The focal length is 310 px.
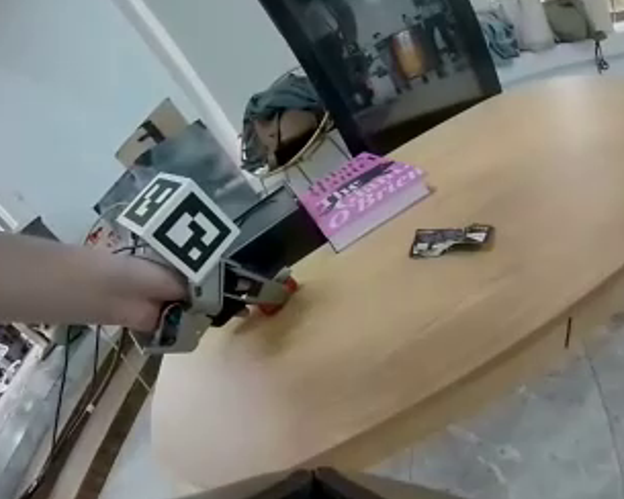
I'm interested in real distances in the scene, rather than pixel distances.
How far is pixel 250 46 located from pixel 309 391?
1.67 m

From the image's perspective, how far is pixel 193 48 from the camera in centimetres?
148.5

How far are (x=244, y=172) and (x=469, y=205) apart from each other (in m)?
1.55

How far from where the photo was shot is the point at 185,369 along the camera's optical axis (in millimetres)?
402

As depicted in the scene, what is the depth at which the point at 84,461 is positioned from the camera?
99.0 cm

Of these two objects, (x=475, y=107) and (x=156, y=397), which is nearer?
(x=156, y=397)

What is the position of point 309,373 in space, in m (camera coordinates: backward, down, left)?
(-0.276, 0.116, 0.002)

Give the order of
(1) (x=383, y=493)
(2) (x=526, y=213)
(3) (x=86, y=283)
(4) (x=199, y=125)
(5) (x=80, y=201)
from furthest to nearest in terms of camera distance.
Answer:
(5) (x=80, y=201)
(4) (x=199, y=125)
(2) (x=526, y=213)
(3) (x=86, y=283)
(1) (x=383, y=493)

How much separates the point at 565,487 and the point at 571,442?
86 mm

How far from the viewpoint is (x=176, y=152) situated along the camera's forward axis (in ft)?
4.45

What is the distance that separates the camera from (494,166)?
396 mm

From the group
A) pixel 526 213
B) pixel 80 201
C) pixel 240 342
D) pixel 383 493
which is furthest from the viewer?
pixel 80 201

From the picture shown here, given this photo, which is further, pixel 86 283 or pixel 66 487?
pixel 66 487

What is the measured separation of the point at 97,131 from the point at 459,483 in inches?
93.45

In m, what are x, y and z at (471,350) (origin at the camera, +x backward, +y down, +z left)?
(-0.206, 0.071, -0.120)

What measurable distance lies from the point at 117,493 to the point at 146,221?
132.4cm

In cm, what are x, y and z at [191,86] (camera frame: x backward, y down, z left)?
(-157.4, -88.6, 63.0)

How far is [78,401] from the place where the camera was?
49.83 inches

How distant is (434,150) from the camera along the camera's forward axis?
0.54 meters

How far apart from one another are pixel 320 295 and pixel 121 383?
1.53m

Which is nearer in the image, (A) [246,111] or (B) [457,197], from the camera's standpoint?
(B) [457,197]

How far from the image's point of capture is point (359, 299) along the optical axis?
12.74 inches

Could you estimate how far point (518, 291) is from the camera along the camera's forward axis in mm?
224
